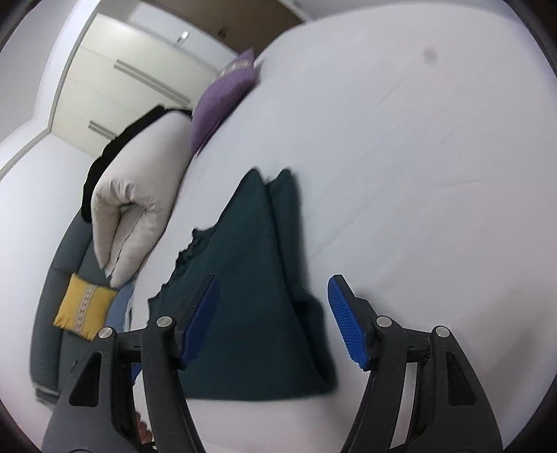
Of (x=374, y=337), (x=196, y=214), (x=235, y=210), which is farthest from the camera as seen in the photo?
(x=196, y=214)

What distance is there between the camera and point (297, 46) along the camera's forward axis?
1.684 feet

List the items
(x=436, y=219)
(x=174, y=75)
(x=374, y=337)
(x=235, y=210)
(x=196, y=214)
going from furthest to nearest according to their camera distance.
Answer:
1. (x=174, y=75)
2. (x=196, y=214)
3. (x=235, y=210)
4. (x=436, y=219)
5. (x=374, y=337)

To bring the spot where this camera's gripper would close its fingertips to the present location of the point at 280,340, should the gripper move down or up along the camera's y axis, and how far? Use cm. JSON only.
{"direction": "down", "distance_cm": 5.9}

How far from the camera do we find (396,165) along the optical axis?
0.15m

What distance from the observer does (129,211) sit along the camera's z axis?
2.666 feet

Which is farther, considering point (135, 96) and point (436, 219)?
point (135, 96)

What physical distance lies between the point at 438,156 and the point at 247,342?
231 mm

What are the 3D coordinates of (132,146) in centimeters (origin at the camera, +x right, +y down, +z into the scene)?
(-61.9, -35.4, 75.8)

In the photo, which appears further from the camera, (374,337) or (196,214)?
(196,214)

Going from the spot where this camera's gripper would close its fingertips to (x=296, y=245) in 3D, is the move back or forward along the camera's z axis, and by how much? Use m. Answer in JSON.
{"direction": "forward", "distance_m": 0.081}

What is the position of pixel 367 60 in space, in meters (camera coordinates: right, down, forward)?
(0.139, -0.246, 0.225)

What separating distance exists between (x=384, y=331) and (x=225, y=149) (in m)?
0.56

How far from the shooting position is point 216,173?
0.52 m

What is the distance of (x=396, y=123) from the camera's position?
0.533ft

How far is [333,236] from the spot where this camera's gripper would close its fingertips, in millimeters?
78

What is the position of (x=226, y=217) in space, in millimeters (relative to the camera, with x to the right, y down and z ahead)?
(-71, -15, 325)

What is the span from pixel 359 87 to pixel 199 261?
35.1cm

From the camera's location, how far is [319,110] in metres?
0.27

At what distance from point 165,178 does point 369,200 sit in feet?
2.57

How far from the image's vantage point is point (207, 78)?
6.656 feet

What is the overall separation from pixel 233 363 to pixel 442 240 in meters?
0.21

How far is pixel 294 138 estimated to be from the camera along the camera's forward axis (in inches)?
11.60

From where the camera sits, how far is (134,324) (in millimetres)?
722

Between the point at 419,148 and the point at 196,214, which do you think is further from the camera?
the point at 196,214

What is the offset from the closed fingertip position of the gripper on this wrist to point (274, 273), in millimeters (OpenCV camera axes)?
(0, 7, 73)

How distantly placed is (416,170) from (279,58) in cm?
73.0
